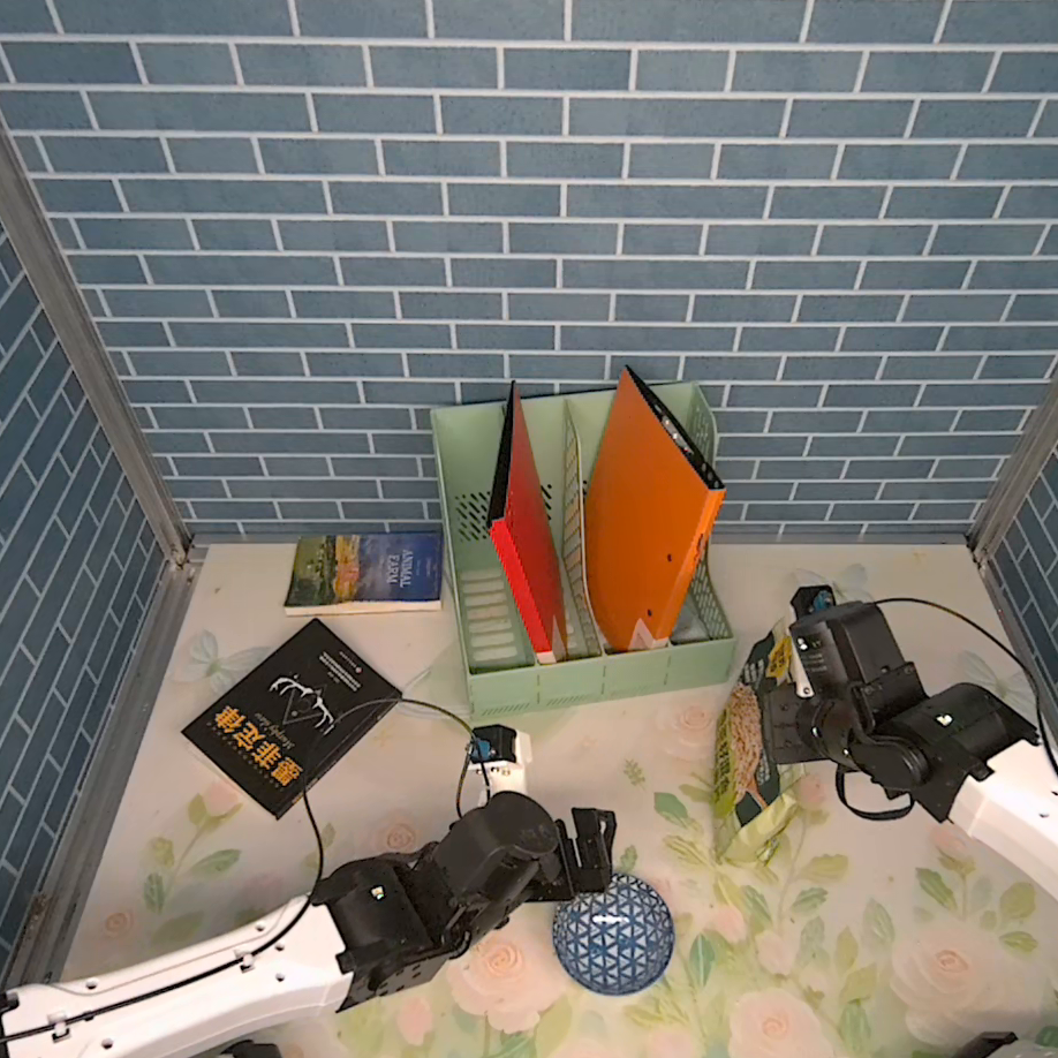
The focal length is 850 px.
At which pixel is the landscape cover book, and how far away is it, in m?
(331, 573), 1.178 m
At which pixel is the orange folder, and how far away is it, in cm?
(651, 504), 91.7 cm
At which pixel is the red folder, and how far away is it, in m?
(522, 515), 1.135 m
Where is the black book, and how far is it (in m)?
(299, 711), 1.008 m
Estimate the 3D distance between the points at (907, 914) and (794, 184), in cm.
77.2
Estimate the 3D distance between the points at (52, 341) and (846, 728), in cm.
94.9
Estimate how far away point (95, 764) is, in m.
1.05
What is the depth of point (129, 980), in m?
0.47
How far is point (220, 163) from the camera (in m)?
0.86
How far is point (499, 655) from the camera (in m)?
1.11
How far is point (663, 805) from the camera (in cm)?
96.9
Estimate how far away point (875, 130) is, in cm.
84.2
